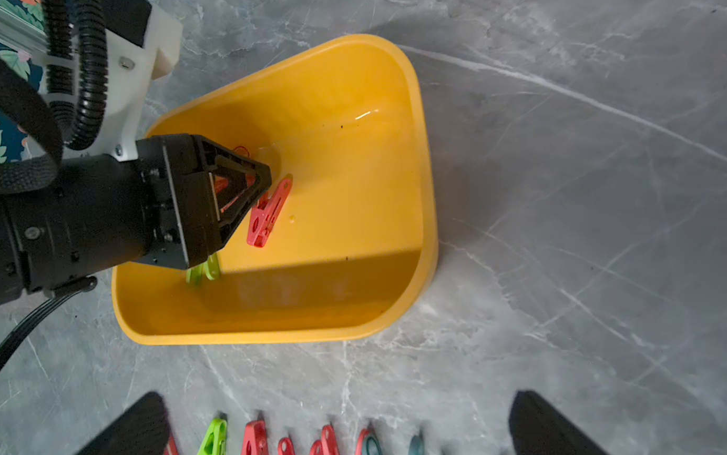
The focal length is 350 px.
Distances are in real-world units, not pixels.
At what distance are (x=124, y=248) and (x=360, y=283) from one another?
5.73 inches

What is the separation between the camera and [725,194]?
7.42 inches

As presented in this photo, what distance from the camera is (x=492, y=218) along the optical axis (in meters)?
0.226

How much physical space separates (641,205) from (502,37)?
12.8 cm

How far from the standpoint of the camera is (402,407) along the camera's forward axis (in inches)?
8.85

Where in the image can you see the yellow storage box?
[423, 158]

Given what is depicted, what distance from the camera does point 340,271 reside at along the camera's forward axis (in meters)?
0.253

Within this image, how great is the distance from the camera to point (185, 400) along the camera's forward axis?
289mm

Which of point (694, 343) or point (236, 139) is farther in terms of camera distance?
point (236, 139)

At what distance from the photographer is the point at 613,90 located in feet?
0.703

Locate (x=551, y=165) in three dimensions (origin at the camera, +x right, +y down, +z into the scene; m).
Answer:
(0.109, -0.034, 0.219)

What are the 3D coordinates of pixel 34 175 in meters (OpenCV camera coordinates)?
(-0.118, -0.017, 0.114)

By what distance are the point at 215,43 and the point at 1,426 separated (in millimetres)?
490

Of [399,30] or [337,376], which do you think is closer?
[337,376]

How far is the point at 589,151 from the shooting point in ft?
0.701

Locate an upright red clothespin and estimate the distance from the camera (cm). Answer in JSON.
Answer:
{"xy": [268, 211], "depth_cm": 24.6}

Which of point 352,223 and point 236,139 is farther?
point 236,139

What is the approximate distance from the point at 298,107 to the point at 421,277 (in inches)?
6.42

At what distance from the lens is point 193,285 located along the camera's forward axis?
0.963 ft
